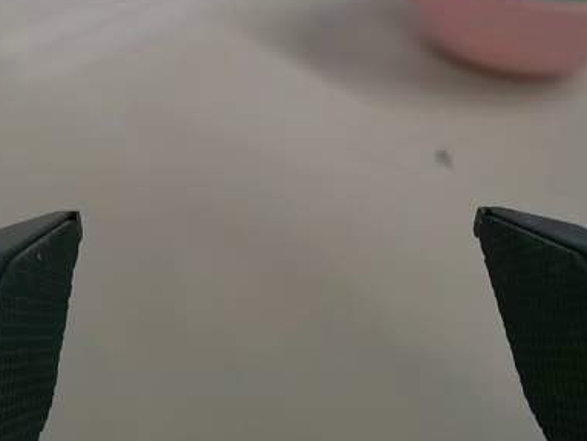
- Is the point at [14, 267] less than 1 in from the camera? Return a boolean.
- false
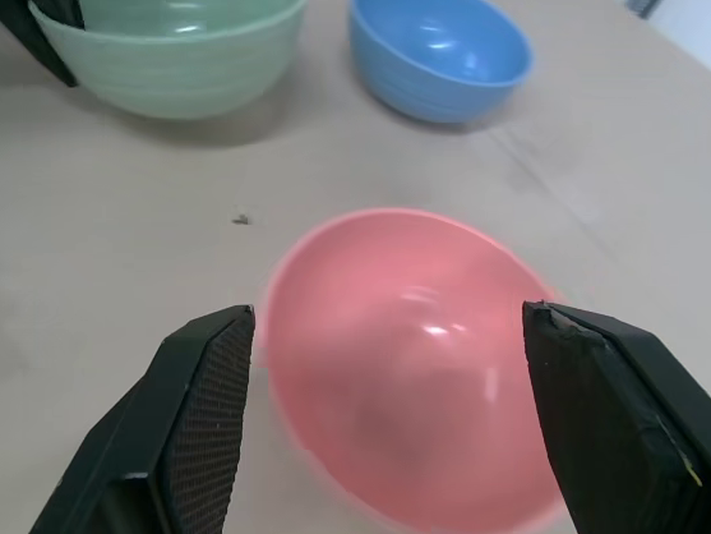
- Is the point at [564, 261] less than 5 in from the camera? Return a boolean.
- false
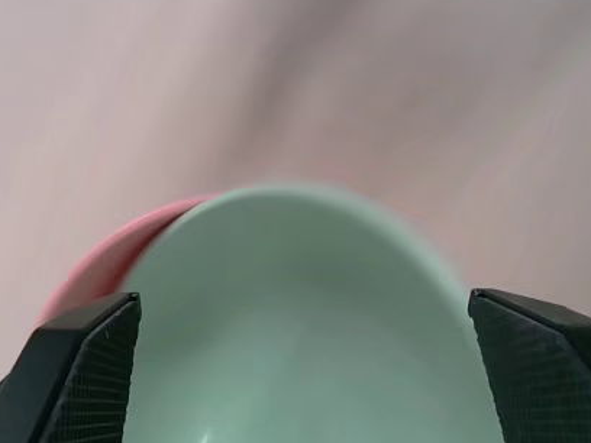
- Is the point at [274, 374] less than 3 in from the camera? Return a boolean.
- false
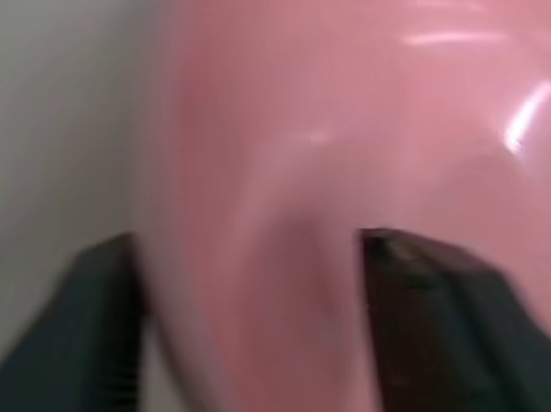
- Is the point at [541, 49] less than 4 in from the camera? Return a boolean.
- false
